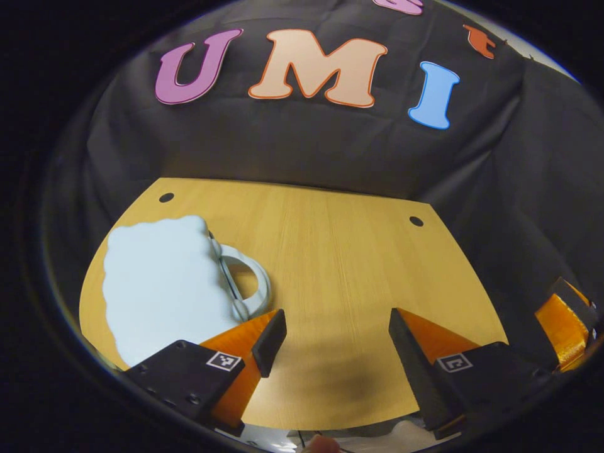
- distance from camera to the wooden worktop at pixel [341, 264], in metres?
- It's roughly 0.467 metres from the lens.
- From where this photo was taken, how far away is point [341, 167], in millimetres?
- It's about 611 millimetres away.
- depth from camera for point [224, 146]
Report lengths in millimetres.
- Its depth is about 584 millimetres.
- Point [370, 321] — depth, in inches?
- The camera is 13.8 inches from point [370, 321].
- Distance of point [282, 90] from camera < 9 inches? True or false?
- False.
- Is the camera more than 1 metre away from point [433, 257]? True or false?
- False.
